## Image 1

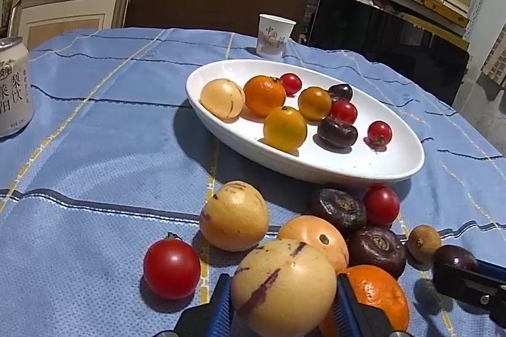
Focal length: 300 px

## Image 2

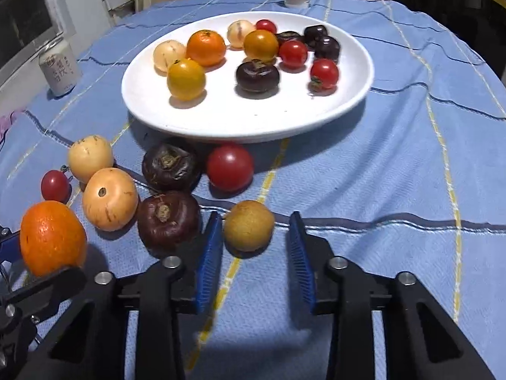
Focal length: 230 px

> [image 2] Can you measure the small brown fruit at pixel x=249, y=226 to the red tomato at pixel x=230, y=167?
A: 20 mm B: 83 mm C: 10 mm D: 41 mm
D
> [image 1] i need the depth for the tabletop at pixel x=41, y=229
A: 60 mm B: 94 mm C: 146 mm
C
